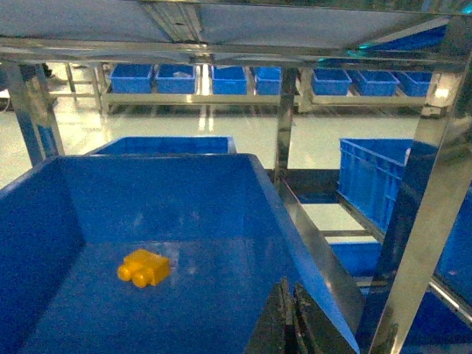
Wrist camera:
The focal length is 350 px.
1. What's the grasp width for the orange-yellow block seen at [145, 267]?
7.0 centimeters.
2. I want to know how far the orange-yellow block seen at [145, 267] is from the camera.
54.1 centimeters.
